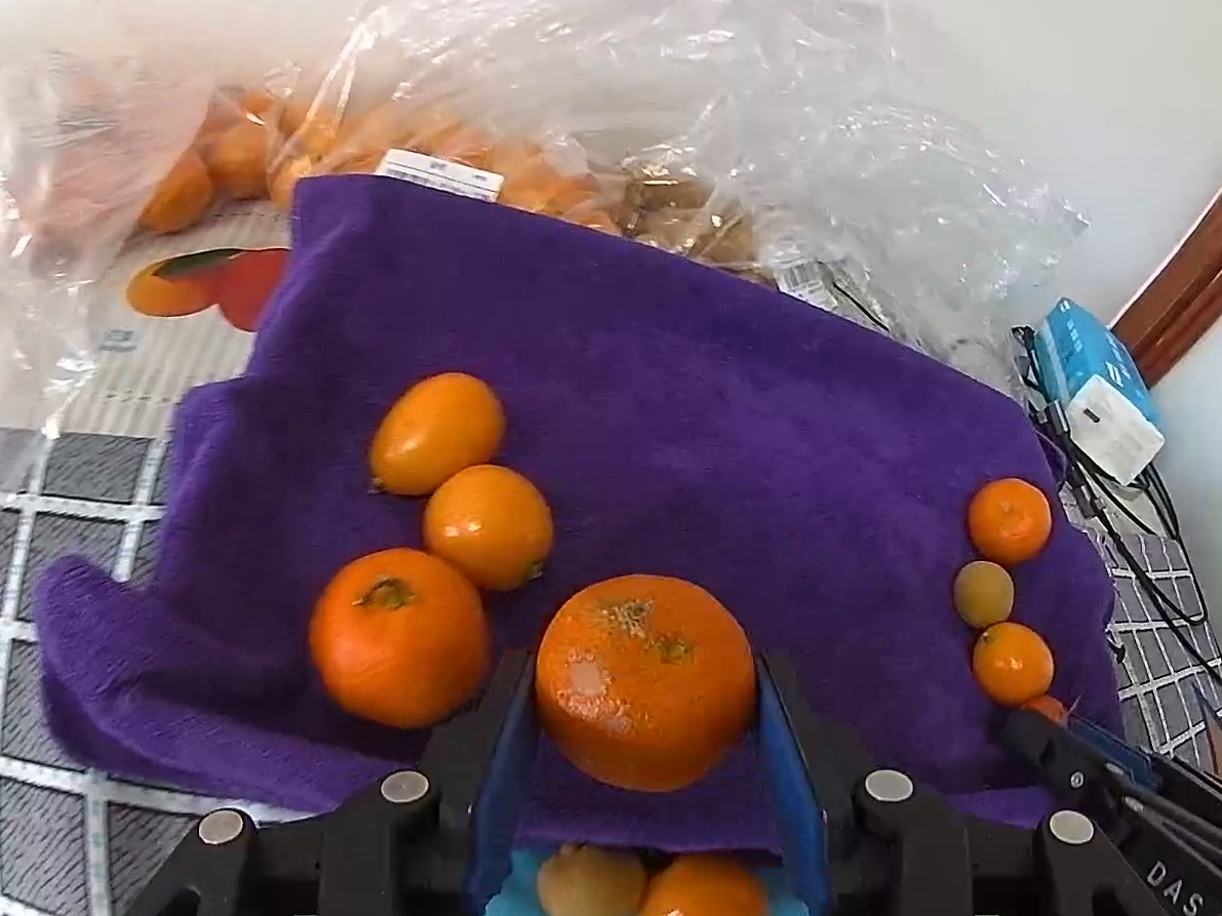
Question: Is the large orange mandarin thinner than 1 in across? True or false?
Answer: False

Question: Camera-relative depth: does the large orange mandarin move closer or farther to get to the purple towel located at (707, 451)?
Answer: Farther

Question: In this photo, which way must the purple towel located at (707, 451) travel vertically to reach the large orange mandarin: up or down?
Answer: Down

